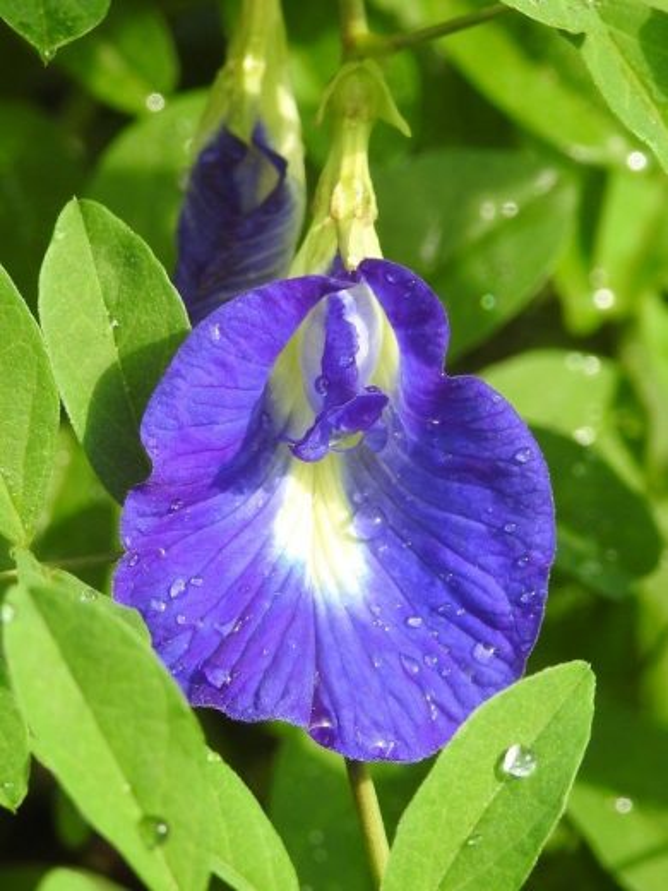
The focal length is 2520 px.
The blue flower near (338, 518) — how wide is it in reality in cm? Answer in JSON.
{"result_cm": 4.2}

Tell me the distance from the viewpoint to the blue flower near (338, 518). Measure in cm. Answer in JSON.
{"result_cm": 25.3}

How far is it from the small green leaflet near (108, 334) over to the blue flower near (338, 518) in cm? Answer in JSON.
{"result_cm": 3.2}

